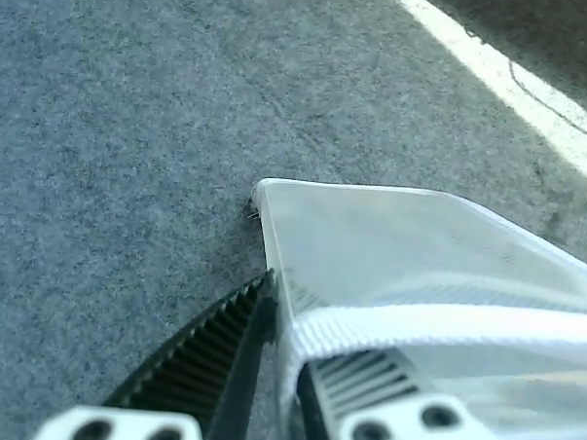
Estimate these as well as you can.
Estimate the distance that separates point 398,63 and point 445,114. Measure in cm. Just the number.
5.5
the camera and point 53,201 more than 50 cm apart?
No
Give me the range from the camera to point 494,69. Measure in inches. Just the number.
13.7
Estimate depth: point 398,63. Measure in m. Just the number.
0.343
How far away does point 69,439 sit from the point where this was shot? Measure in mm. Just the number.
69
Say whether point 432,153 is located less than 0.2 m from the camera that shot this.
No
